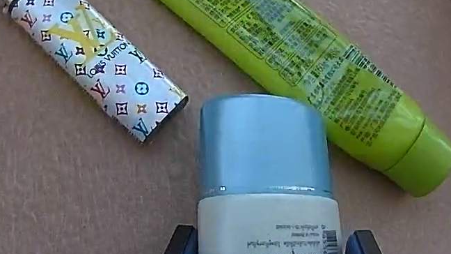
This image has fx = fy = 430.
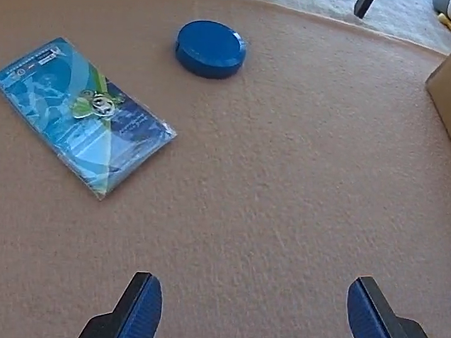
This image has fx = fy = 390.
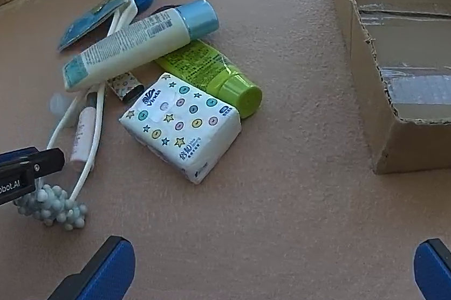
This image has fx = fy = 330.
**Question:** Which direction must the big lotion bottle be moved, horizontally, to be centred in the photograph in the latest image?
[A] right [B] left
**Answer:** A

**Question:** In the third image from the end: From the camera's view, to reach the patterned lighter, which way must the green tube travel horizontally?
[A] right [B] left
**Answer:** B

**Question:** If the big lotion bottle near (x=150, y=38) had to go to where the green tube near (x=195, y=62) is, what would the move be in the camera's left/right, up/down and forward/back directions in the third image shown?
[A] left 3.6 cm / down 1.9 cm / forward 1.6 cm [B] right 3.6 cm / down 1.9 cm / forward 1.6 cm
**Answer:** B

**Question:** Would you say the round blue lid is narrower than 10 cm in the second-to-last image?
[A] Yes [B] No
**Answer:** A

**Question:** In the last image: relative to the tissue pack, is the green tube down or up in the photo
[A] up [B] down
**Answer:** A

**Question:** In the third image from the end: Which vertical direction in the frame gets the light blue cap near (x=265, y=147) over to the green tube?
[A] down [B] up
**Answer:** B

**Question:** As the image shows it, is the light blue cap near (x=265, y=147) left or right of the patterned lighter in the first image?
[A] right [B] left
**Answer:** A

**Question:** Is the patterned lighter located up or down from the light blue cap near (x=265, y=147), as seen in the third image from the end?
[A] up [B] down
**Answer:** A

